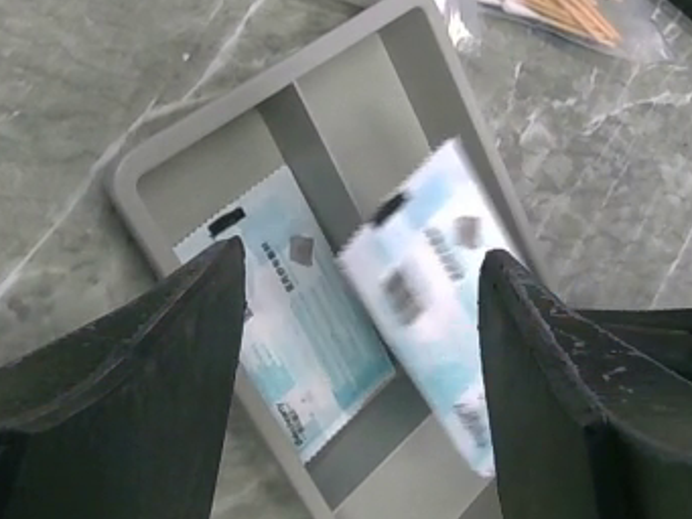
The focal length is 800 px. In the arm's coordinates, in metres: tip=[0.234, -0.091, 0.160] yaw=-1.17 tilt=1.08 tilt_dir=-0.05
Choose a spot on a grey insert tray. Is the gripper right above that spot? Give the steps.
Grey insert tray: at (358, 106)
Where the gripper would land: (95, 228)
Error right in the picture: about 0.105 m
Error up in the picture: about 0.049 m
Picture right, in the arm's axes = (cos(yaw), sin(yaw)) = (cos(-1.17), sin(-1.17)) = (0.390, -0.921)
Picture up, in the arm's axes = (-sin(yaw), cos(yaw)) = (0.921, 0.390)
Move = error right * picture right + error up * picture up = 0.105 * (0.390, -0.921) + 0.049 * (0.921, 0.390) = (0.086, -0.078) m
Goal = tip + move = (0.234, -0.091) + (0.086, -0.078) = (0.320, -0.169) m
Length of the move = sqrt(0.086^2 + (-0.078)^2) = 0.116 m
Lined up (within 0.02 m)? 0.116 >= 0.02, so no
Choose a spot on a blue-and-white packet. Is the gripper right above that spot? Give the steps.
Blue-and-white packet: at (317, 363)
Where the gripper would land: (95, 228)
Error right in the picture: about 0.085 m
Error up in the picture: about -0.054 m
Picture right, in the arm's axes = (cos(yaw), sin(yaw)) = (cos(-1.17), sin(-1.17)) = (0.390, -0.921)
Picture up, in the arm's axes = (-sin(yaw), cos(yaw)) = (0.921, 0.390)
Move = error right * picture right + error up * picture up = 0.085 * (0.390, -0.921) + (-0.054) * (0.921, 0.390) = (-0.017, -0.099) m
Goal = tip + move = (0.234, -0.091) + (-0.017, -0.099) = (0.217, -0.190) m
Length of the move = sqrt((-0.017)^2 + (-0.099)^2) = 0.100 m
Lined up (within 0.02 m)? 0.100 >= 0.02, so no
